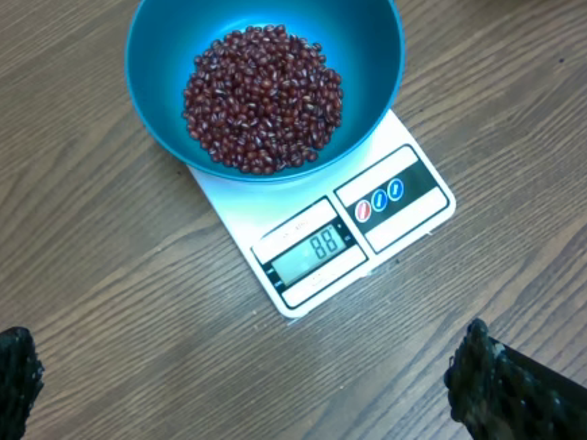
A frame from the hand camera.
**Would you need to slide right to line up with the display @ (321, 244)?**
yes

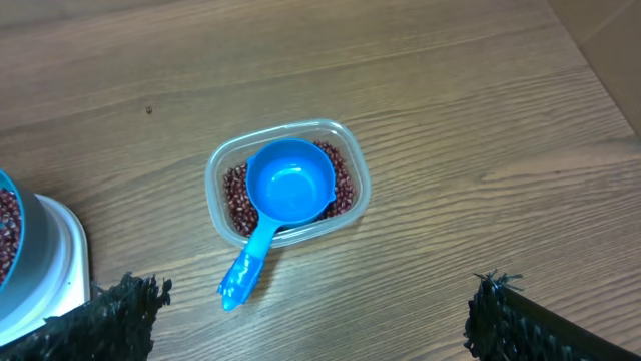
**Would you need to slide right to line up with the white scale @ (61, 292)?**
no

